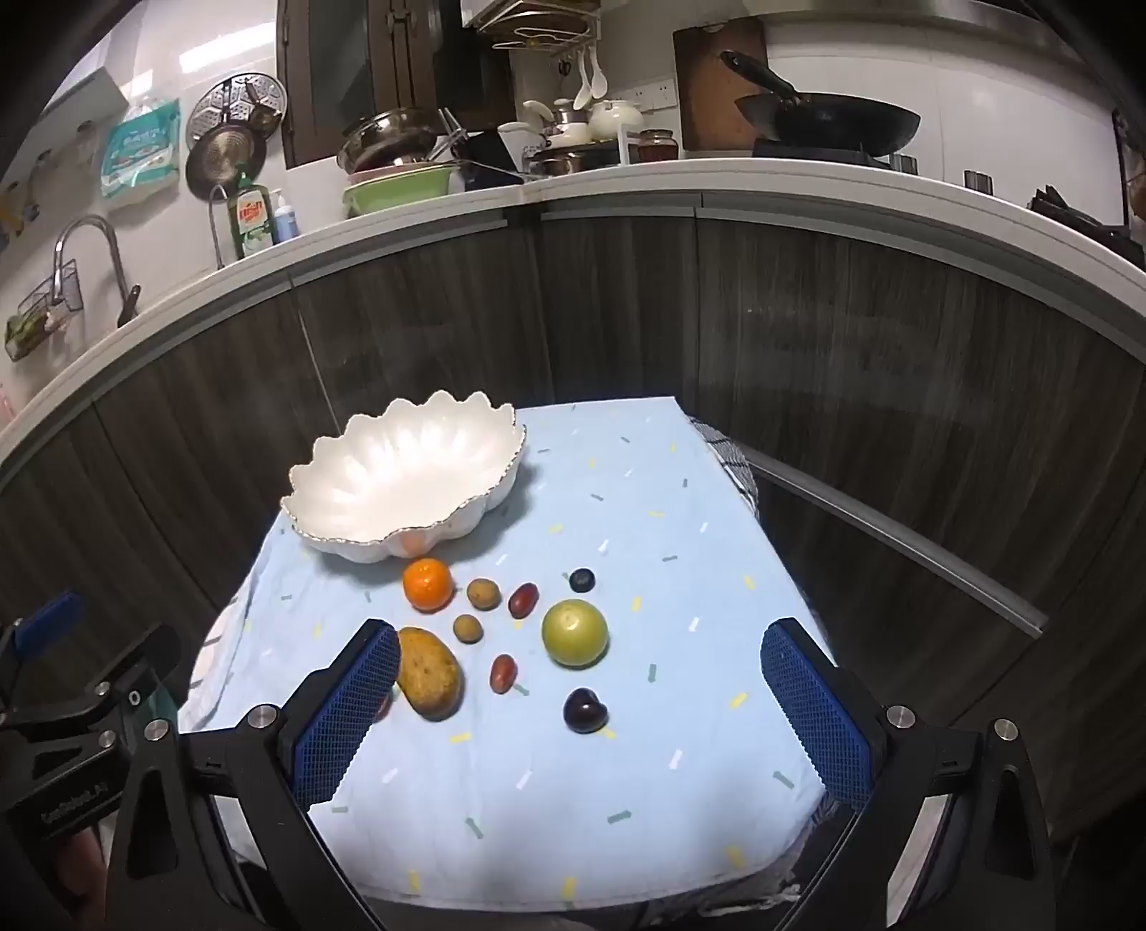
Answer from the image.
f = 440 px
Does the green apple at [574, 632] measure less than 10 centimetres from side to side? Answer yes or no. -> Yes.
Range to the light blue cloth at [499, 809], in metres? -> 0.219 metres, roughly.
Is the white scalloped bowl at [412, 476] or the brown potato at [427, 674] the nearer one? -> The brown potato sits closer.
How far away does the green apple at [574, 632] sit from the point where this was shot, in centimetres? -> Maybe 28.9 centimetres.
